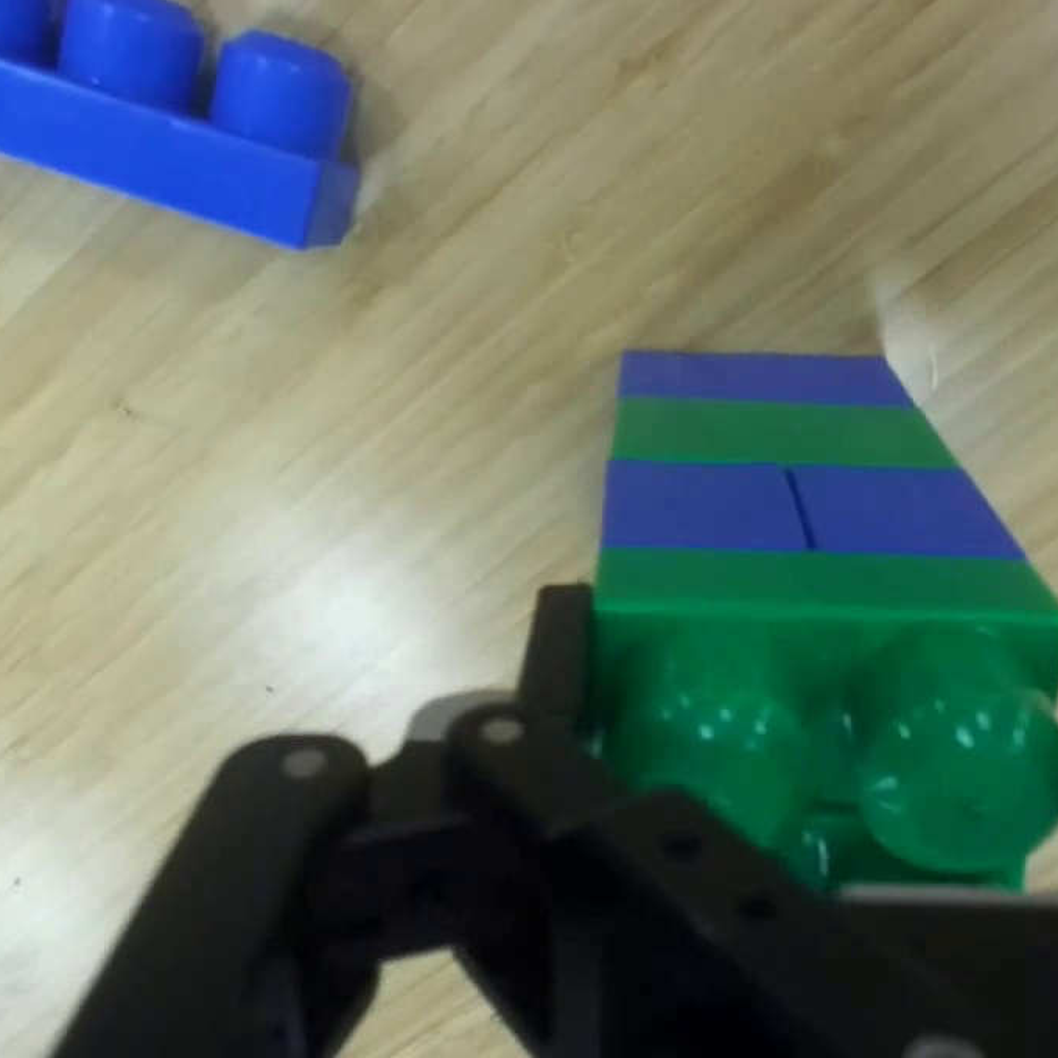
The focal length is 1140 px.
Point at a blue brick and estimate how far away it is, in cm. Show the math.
Position in the image: (873, 511)
Edges: (802, 509), (995, 514)
Size in pixels = sqrt((995 - 802)**2 + (514 - 509)**2) = 193 px
True size ~ 3.0 cm
Depth = focal length * true size / size in pixels = 1140 * 3.0 / 193 = 17.7 cm
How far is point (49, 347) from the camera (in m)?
0.283
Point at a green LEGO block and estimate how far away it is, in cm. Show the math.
Position in the image: (666, 430)
Edges: (614, 427), (941, 441)
Size in pixels = sqrt((941 - 614)**2 + (441 - 427)**2) = 327 px
True size ~ 6.0 cm
Depth = focal length * true size / size in pixels = 1140 * 6.0 / 327 = 20.9 cm
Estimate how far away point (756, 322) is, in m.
0.275
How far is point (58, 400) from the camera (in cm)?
28.8
